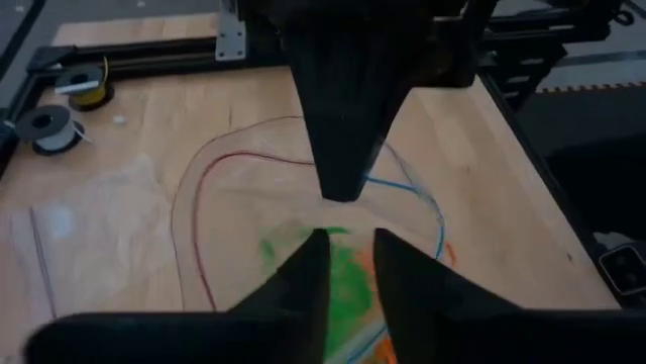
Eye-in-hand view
Measured from the camera, the point at 51,202 is 0.413 metres away.
Along the camera's viewing axis, the point at 125,170 is 0.443 metres out.
The vector from the point at 125,170 to the point at 331,64 has a length of 0.418 metres.
The point at 505,256 has a depth from the camera of 0.380 metres.
Going straight from the point at 51,202 to the point at 505,256 covers 0.564 metres.
In camera coordinates, the point at 229,53 has a depth of 0.549 metres.
The camera is separated from the point at 57,95 by 0.507 metres.
The camera is separated from the point at 331,64 by 0.130 metres.
